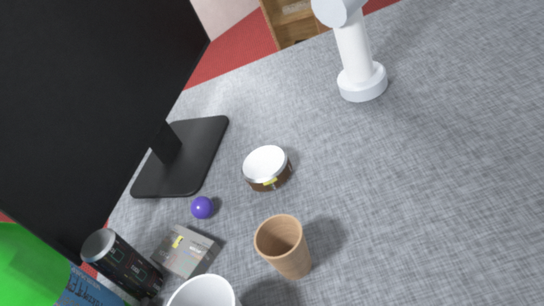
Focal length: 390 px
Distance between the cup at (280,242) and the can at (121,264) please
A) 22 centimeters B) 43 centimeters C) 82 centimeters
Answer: A
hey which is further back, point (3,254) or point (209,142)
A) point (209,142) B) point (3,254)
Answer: A
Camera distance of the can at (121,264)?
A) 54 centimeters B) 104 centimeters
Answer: A
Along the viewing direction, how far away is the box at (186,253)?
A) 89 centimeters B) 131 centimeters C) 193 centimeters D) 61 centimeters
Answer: D
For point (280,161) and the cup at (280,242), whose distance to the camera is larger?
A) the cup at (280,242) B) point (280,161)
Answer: B
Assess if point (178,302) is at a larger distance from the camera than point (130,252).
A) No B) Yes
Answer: A
